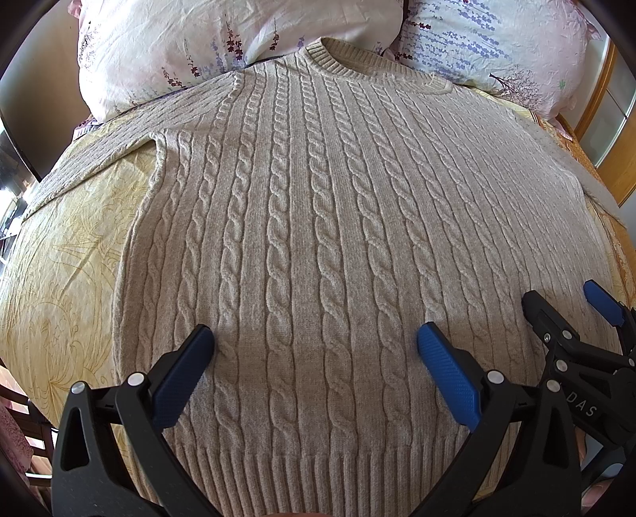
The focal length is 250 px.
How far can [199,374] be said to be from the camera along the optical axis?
0.284ft

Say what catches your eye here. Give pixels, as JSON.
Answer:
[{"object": "beige cable-knit sweater", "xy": [310, 222]}, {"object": "yellow patterned bedsheet", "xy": [59, 259]}]

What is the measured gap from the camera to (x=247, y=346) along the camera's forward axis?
0.341ft

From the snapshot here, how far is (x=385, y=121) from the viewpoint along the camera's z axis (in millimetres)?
194

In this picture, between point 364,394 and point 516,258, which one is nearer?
point 364,394

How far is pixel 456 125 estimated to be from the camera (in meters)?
0.201

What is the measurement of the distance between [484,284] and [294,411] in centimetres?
12.2

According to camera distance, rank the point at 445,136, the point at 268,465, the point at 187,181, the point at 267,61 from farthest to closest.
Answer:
the point at 267,61
the point at 445,136
the point at 187,181
the point at 268,465

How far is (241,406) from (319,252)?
8.6 centimetres

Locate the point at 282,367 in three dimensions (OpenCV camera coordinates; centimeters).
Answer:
(-1.5, 4.8, 10.0)

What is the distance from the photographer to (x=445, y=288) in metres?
0.117

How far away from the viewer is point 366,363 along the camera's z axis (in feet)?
0.332

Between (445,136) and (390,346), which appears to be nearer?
(390,346)

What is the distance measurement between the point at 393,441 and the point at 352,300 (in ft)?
0.237

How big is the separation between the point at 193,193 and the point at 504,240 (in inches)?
8.55

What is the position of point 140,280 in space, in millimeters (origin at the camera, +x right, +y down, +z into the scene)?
(-102, 12, 114)

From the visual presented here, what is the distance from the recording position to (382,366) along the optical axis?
10.0 cm

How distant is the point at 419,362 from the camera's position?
0.101 metres
